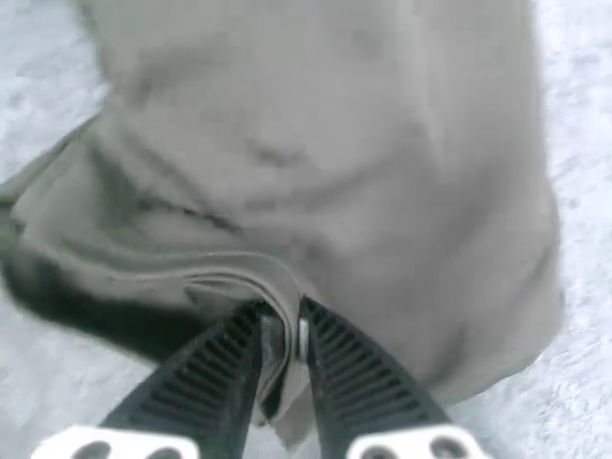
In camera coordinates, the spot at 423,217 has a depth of 165 mm.
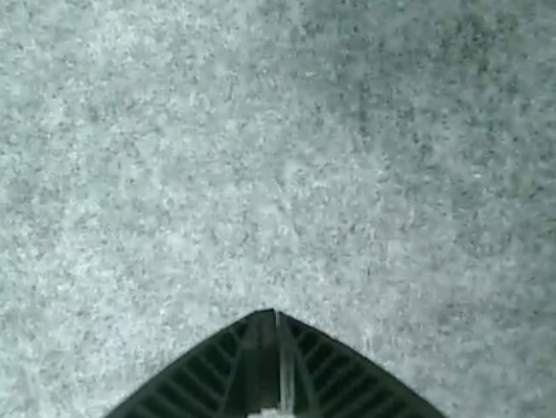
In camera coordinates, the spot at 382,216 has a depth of 184 mm.
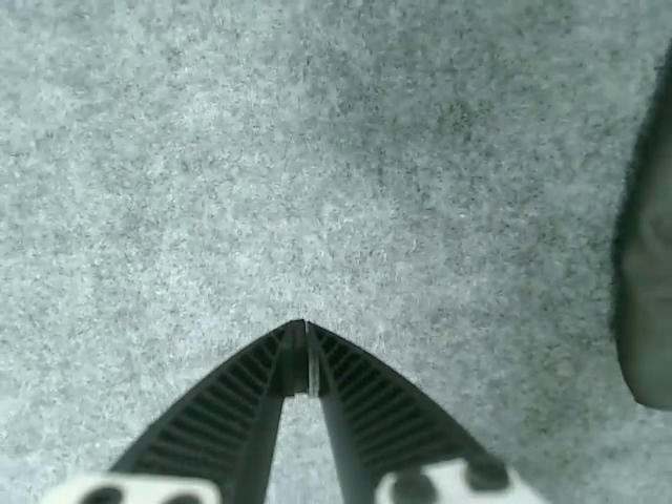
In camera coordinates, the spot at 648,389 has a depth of 208 mm.
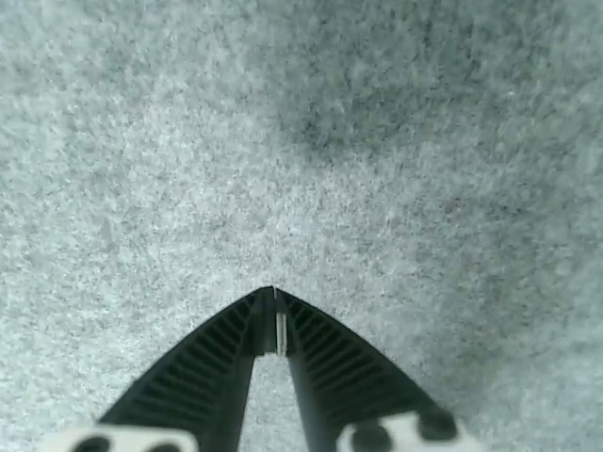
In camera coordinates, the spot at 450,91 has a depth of 144 mm.
